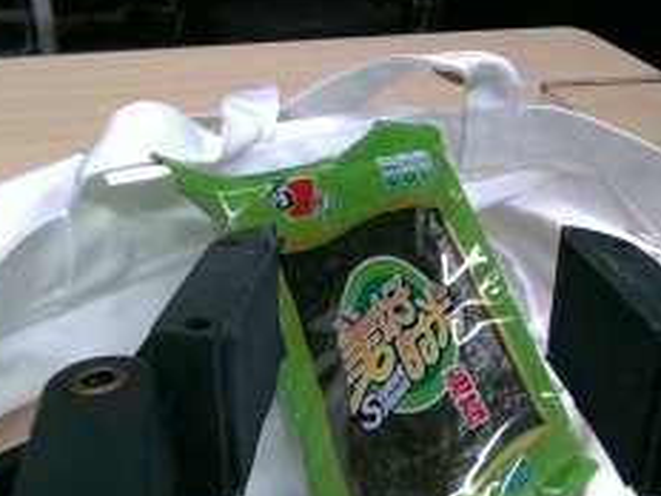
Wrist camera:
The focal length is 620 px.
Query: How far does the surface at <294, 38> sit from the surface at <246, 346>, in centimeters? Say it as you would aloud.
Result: One hundred fourteen centimetres.
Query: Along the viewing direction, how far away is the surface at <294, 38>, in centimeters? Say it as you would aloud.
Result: One hundred fifteen centimetres.
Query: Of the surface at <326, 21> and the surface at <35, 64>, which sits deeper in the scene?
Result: The surface at <326, 21>.
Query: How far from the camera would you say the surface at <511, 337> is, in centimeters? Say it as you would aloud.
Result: Twenty-two centimetres.
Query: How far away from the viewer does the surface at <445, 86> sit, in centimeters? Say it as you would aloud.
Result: Fifty-two centimetres.
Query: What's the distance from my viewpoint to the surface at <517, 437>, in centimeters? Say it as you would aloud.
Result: Twenty centimetres.
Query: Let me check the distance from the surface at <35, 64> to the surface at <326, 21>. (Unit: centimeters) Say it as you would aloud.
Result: Seventy-nine centimetres.
